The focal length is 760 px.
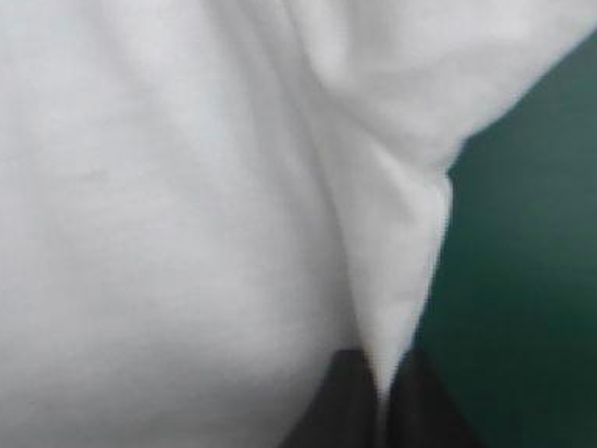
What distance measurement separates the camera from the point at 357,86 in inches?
4.34

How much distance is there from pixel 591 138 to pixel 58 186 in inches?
3.27

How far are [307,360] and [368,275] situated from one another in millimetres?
18

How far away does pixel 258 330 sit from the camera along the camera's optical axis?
0.405ft

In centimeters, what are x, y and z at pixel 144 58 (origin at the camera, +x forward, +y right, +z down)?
(11.9, -2.3, -2.5)

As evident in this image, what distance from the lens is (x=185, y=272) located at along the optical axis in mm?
123

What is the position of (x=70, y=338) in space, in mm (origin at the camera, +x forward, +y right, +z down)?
(127, -36, 18)

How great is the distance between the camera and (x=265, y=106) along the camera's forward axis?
0.388 feet

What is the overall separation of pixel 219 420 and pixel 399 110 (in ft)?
0.19

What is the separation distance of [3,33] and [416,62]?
0.208ft

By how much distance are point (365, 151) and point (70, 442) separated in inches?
2.70

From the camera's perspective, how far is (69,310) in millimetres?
126

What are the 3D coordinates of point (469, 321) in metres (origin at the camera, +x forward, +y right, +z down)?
(0.122, 0.028, 0.016)

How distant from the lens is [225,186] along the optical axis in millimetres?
121

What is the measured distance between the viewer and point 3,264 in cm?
12.6

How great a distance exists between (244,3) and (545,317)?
0.07m

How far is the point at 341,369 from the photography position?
110 millimetres

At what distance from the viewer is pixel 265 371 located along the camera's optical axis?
12.5 cm
